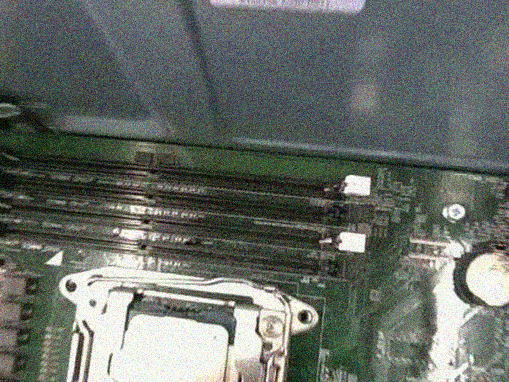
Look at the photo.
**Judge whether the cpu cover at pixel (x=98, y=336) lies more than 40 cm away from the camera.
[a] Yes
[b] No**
[b]

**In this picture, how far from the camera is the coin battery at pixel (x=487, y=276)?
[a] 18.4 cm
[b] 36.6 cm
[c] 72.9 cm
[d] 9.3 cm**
[a]

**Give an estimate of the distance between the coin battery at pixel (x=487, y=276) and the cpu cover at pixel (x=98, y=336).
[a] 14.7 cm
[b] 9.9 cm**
[a]

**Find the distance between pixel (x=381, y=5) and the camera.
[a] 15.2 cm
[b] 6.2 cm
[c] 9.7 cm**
[c]

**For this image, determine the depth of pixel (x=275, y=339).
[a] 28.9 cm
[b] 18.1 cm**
[b]

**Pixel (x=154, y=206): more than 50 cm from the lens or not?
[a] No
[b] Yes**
[a]

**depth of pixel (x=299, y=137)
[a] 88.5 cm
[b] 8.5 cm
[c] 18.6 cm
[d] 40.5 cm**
[c]

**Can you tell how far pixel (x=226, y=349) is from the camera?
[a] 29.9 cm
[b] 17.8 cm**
[b]

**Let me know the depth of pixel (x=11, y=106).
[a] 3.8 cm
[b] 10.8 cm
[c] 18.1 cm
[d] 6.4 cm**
[c]

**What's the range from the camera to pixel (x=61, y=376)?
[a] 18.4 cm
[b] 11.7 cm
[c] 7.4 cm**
[a]

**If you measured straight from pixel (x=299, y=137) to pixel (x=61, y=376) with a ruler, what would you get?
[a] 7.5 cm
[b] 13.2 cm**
[b]

